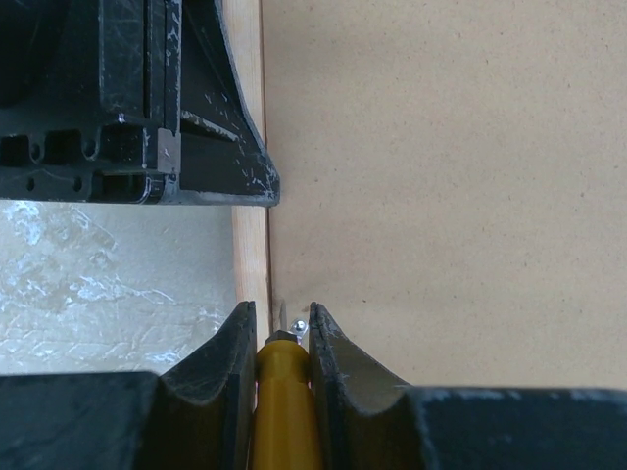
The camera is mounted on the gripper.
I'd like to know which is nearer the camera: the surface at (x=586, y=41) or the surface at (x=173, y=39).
The surface at (x=173, y=39)
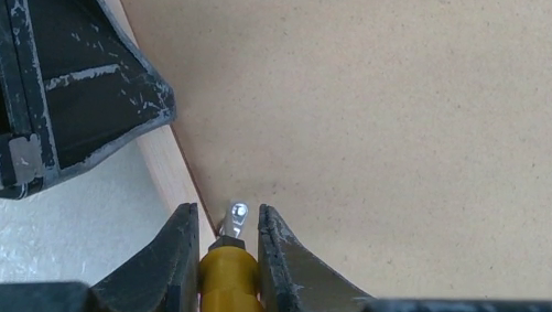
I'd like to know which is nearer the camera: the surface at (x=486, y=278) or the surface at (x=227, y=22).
The surface at (x=227, y=22)
